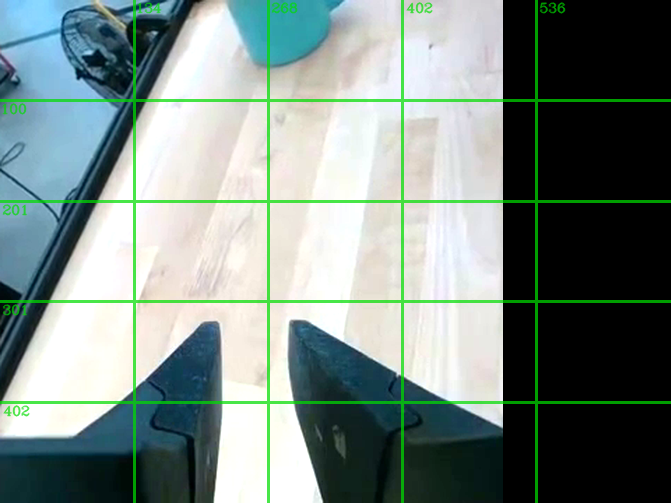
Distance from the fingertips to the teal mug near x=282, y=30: 17.7 inches.
